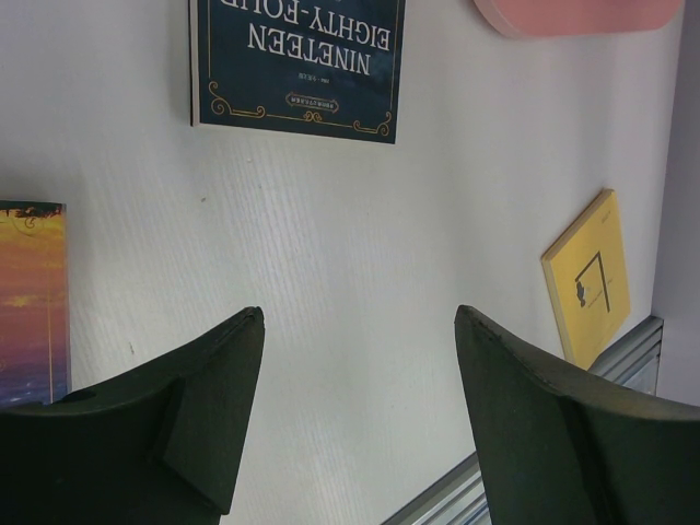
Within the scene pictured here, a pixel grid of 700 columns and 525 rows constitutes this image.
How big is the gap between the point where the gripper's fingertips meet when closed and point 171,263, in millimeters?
160

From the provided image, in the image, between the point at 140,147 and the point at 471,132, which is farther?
the point at 471,132

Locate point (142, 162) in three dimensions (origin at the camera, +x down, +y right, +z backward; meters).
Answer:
(-0.057, -0.120, -0.240)

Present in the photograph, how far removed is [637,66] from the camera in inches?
20.83

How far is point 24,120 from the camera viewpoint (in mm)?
207

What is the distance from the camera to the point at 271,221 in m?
0.292

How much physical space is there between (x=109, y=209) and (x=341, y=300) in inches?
6.85

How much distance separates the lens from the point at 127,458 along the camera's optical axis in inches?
2.52

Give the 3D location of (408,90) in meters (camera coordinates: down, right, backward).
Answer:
(-0.136, 0.041, -0.334)

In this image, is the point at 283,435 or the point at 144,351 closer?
the point at 144,351

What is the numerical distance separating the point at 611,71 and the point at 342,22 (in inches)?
15.41

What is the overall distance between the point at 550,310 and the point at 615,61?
30.4cm

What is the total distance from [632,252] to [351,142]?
53.1 centimetres

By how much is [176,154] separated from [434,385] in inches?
12.53

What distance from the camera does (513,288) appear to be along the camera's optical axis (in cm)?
47.3

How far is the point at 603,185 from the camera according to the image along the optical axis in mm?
541

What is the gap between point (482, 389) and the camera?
4.51 inches

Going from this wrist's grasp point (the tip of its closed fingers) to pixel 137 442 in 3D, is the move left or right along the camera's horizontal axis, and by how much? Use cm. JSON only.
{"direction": "left", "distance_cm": 3.5}

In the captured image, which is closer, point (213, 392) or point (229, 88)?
point (213, 392)

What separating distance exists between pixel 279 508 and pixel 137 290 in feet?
0.718

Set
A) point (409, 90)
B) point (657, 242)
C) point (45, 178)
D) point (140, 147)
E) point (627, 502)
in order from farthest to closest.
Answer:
point (657, 242)
point (409, 90)
point (140, 147)
point (45, 178)
point (627, 502)

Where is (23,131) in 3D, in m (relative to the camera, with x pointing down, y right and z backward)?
(-0.065, -0.163, -0.207)

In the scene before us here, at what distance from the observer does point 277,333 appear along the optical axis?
0.312m

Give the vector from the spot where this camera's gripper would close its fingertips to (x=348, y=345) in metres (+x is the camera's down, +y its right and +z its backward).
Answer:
(0.049, -0.007, -0.205)

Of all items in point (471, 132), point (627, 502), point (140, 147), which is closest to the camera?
point (627, 502)

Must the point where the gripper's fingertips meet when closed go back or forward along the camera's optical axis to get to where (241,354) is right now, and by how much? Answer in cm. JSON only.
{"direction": "back", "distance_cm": 2.8}

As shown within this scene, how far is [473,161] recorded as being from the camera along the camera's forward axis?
39.3 cm
